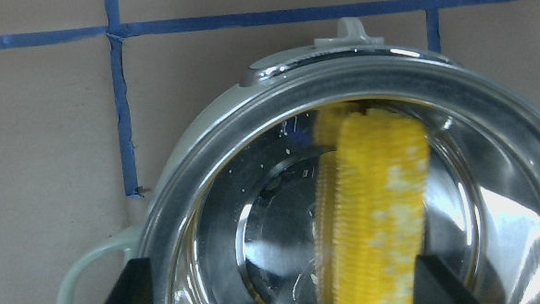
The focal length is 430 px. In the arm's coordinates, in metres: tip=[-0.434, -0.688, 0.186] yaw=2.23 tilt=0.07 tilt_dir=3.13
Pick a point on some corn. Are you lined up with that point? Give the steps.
Corn: pixel (370, 204)
Spot straight below the gripper: (257, 190)
Gap right in the image ≈ 0.056 m
Gap up in the image ≈ 0.004 m
Image right, in the arm's axes = (cos(yaw), sin(yaw)) = (cos(2.23), sin(2.23)) = (-0.612, 0.790)
Image up, in the arm's axes = (-sin(yaw), cos(yaw)) = (-0.790, -0.612)
Move = gap right · image right + gap up · image up = 0.056 · (-0.612, 0.790) + 0.004 · (-0.790, -0.612) = (-0.037, 0.042) m
Goal = tip + move = (-0.434, -0.688) + (-0.037, 0.042) = (-0.471, -0.646) m
Length of the move = √((-0.037)² + 0.042²) = 0.056 m
Lined up (within 0.02 m)? 0.056 ≥ 0.02, so no
